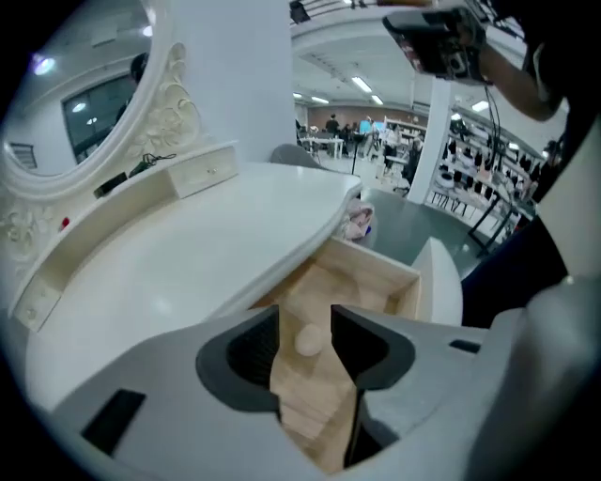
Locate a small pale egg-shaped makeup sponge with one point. 309,341
